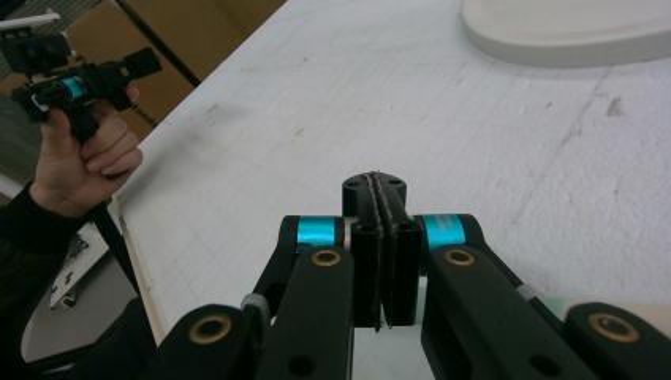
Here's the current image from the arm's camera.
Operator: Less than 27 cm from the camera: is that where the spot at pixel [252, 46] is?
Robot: No
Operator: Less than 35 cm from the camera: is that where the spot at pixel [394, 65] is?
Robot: Yes
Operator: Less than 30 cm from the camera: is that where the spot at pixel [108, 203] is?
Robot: No
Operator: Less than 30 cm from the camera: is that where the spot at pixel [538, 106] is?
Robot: Yes
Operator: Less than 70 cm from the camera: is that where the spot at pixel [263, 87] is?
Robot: Yes
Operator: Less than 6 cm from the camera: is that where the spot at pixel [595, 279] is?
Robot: No
